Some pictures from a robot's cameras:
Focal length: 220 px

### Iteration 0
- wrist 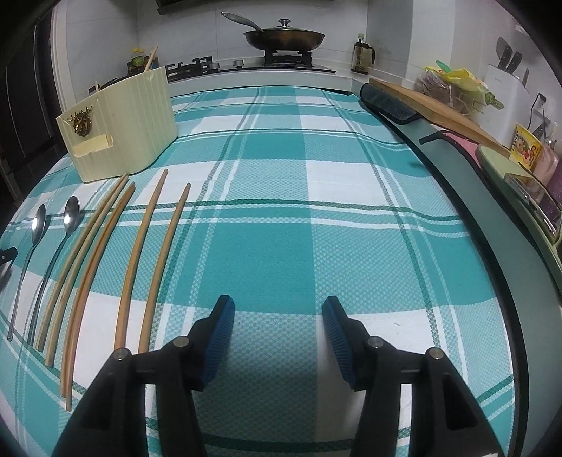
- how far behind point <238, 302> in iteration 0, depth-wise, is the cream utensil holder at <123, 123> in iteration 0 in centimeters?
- 4.8 cm
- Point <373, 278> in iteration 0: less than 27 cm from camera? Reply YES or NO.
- YES

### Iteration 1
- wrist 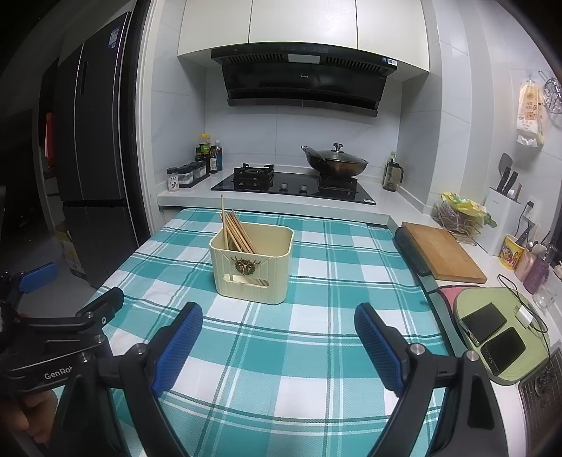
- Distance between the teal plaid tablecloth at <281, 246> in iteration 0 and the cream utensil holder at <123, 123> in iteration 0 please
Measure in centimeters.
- 22.9 cm
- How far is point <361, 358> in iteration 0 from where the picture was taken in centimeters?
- 7.0 cm
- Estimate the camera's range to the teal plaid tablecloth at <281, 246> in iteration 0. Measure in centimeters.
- 15.1 cm
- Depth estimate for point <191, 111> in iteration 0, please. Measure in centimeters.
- 38.2 cm
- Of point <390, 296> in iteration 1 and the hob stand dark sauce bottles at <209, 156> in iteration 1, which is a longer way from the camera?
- The hob stand dark sauce bottles at <209, 156> in iteration 1
